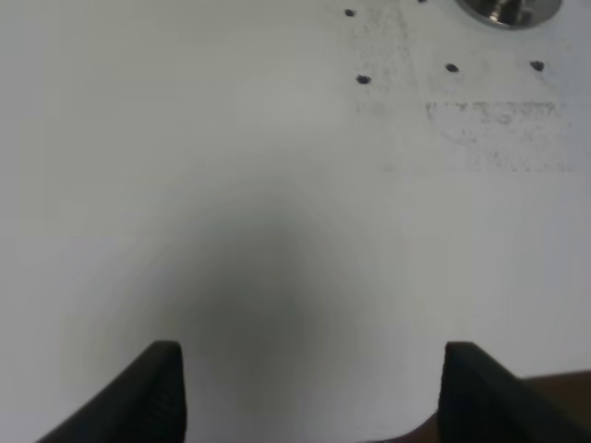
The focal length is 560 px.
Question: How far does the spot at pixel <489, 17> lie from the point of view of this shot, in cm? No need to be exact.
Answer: About 43 cm.

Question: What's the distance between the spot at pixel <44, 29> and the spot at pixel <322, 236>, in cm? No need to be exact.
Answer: It's about 24 cm.

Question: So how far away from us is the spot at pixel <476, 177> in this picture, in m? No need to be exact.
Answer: Close to 0.38 m.

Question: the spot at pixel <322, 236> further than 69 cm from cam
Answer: no

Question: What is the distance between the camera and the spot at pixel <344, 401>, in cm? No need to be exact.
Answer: Depth: 30 cm.

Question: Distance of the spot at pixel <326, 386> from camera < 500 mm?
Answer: yes

